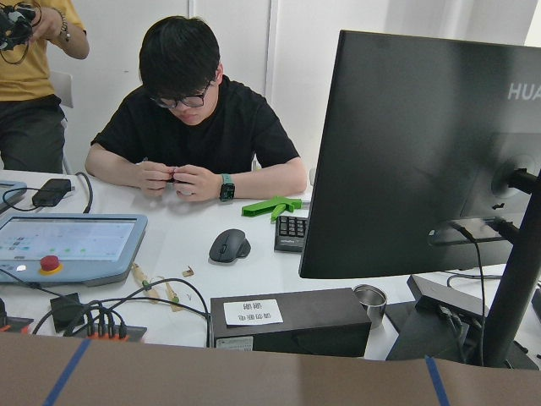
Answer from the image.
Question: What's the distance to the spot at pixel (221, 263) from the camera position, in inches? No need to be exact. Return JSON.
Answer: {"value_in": 31}

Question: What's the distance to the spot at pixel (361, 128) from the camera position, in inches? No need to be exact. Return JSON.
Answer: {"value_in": 17}

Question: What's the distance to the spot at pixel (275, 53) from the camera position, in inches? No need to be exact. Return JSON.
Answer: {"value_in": 84}

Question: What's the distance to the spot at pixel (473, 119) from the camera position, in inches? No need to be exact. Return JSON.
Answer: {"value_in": 18}

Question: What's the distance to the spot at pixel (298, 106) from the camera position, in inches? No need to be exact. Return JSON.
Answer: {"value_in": 89}

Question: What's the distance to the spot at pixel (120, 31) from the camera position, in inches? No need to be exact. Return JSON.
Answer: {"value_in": 82}

